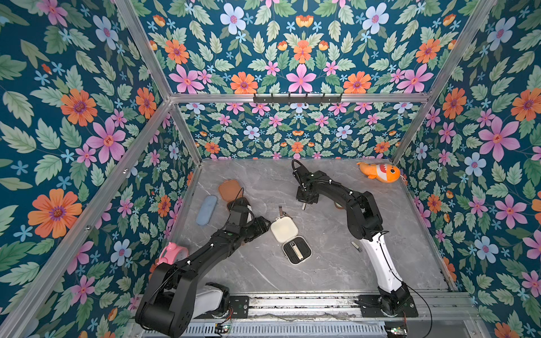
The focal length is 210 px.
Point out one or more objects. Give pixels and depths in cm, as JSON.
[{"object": "small silver nail clipper", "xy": [354, 245], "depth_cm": 90.0}, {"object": "orange clownfish plush toy", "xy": [384, 172], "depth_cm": 105.8}, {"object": "black hook rail", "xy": [271, 99], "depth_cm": 93.9}]
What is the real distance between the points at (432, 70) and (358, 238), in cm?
78.5
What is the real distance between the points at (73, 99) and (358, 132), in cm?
112.0
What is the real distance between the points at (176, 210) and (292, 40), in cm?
94.4
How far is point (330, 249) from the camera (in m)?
0.89
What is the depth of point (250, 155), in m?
1.24
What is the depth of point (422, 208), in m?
1.04
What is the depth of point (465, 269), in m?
0.80
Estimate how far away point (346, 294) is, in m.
0.79
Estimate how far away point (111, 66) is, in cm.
66.5
